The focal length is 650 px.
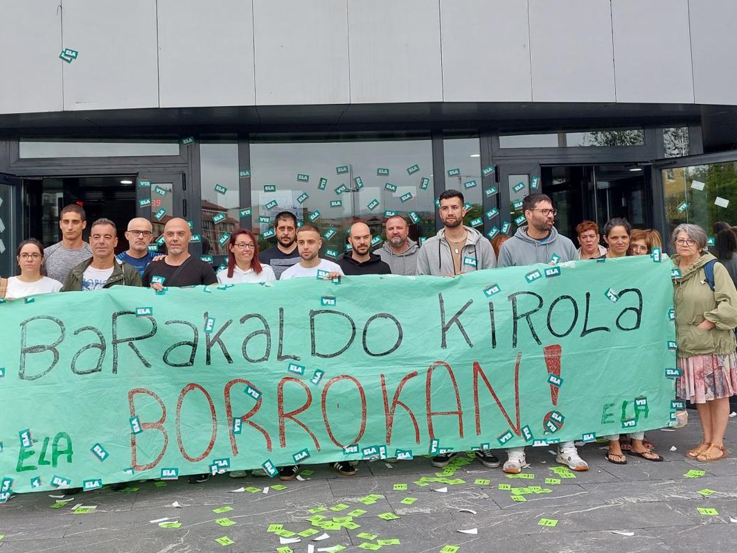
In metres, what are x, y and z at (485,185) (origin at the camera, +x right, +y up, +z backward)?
(1.31, 1.02, -7.37)

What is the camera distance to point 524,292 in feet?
15.3

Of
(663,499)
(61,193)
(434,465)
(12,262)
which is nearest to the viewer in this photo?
(663,499)

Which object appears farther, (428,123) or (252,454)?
(428,123)

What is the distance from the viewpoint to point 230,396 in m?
4.32

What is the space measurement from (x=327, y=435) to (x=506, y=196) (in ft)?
13.1

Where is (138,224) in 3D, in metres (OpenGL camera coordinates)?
(-1.76, 0.40, -4.96)

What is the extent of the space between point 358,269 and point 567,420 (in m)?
1.88

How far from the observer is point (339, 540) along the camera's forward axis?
341 cm

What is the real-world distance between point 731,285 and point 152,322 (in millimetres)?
4054

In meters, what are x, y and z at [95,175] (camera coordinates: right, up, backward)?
(-2.90, 1.07, -6.88)

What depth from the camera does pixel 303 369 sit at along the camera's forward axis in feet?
14.4

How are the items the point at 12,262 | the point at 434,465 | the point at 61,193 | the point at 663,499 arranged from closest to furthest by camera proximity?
1. the point at 663,499
2. the point at 434,465
3. the point at 12,262
4. the point at 61,193

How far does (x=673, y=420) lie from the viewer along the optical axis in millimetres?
4817

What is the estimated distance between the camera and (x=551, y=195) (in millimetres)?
8364

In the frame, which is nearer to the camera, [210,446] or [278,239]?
[210,446]

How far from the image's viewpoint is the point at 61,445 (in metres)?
4.08

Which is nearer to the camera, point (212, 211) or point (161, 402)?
point (161, 402)

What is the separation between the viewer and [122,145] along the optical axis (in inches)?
273

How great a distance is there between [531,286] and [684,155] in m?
3.89

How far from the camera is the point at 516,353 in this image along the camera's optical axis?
462cm

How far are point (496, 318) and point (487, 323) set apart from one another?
73 mm

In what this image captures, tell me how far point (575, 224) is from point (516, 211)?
1.64 metres
